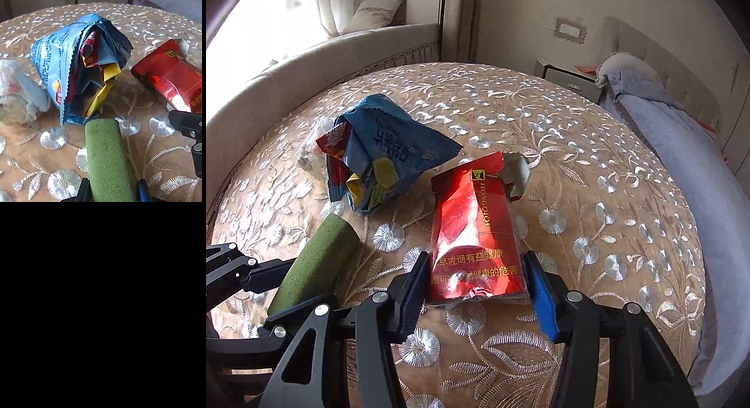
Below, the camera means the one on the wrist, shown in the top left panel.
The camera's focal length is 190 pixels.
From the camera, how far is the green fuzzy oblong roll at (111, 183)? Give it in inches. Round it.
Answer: 4 inches
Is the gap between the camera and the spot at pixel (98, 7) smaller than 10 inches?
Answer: No
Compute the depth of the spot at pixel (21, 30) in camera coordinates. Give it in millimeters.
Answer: 387 millimeters
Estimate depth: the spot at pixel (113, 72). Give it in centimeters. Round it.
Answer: 13 centimeters
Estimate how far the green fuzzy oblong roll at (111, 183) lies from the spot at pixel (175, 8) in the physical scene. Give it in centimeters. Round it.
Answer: 132 centimeters
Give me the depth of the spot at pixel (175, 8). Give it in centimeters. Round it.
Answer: 111 centimeters
